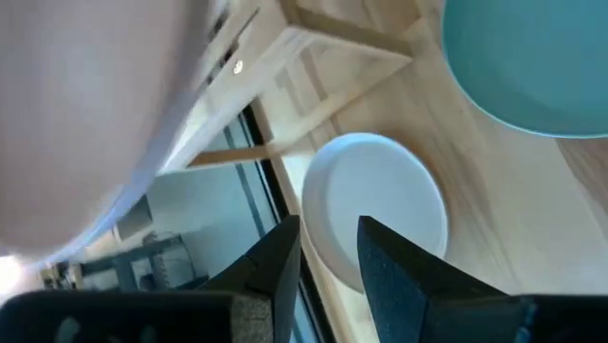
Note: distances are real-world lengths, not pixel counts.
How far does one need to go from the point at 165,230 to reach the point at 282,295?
3.472m

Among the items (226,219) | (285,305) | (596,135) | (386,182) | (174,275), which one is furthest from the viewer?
(174,275)

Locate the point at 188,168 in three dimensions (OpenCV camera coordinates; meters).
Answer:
(-0.137, -0.003, 0.373)

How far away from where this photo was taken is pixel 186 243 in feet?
9.419

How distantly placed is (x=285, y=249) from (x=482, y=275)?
0.909 feet

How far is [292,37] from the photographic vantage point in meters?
0.193

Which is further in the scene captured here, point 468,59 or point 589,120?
point 468,59

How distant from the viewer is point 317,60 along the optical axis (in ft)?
1.268

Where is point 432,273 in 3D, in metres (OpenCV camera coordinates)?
(0.027, 0.022, 0.066)

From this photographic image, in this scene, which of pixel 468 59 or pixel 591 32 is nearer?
pixel 591 32

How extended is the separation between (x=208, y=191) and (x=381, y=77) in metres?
2.271

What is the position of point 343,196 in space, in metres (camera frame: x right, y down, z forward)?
(0.049, 0.031, 0.386)

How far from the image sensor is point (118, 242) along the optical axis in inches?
164.39

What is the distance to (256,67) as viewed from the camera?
0.213m

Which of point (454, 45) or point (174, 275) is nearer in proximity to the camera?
point (454, 45)

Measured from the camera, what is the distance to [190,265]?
112.74 inches

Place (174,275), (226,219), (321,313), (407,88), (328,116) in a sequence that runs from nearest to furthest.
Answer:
1. (407,88)
2. (328,116)
3. (321,313)
4. (226,219)
5. (174,275)

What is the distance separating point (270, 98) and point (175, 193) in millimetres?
2703

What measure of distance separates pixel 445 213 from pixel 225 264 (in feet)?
7.654

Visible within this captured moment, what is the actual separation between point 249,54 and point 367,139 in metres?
0.172

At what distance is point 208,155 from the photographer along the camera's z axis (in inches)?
15.46

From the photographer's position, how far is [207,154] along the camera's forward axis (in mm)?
393

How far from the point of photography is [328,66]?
0.377 m
